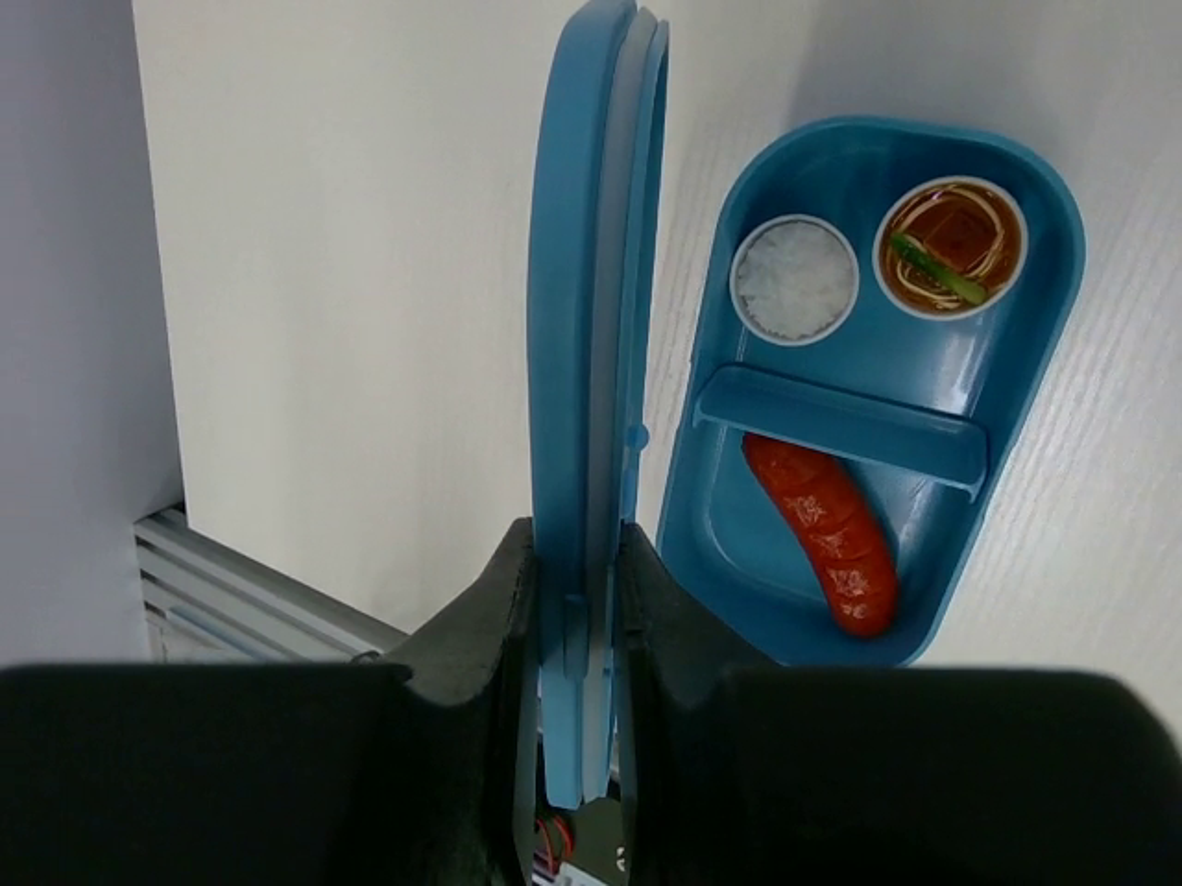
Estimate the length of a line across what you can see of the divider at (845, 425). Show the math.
Actual size ≈ 9.6 cm
Opposite edges: (704, 388), (986, 463)
Apparent size = √((986 - 704)² + (463 - 388)²) = 292 px
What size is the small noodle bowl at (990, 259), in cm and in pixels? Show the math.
Actual size ≈ 4.1 cm
Opposite edges: (950, 178), (950, 320)
Apparent size = 320 - 178 = 142 px
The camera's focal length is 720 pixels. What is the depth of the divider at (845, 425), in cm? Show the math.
Depth = focal length · actual size / apparent size = 720 · 9.6 / 292 = 23.7 cm
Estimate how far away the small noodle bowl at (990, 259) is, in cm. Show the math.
Depth = focal length · actual size / apparent size = 720 · 4.1 / 142 = 20.8 cm
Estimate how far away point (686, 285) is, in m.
0.277
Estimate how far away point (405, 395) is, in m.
0.355
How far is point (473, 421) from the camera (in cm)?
34.2
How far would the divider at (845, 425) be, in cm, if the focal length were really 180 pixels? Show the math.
Depth = focal length · actual size / apparent size = 180 · 9.6 / 292 = 5.9 cm
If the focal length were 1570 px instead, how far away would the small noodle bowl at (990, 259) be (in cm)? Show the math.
Depth = focal length · actual size / apparent size = 1570 · 4.1 / 142 = 45.3 cm
